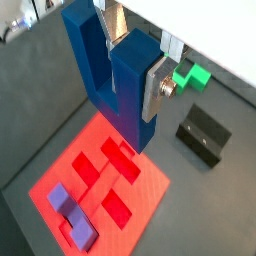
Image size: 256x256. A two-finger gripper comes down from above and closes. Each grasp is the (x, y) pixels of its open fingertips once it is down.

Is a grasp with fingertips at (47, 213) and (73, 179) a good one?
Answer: Yes

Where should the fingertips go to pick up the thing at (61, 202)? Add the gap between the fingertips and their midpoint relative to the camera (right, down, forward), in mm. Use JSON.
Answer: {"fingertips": [[48, 188], [79, 211]], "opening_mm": 77, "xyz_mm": [-126, 109, 320]}

